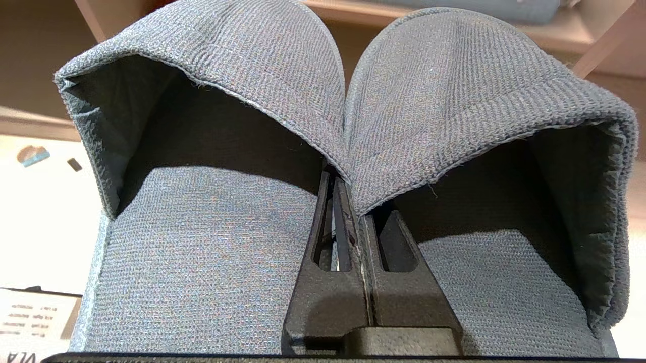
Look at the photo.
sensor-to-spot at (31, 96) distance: 76 centimeters
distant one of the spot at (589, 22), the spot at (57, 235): the spot at (57, 235)
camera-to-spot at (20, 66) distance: 79 centimeters
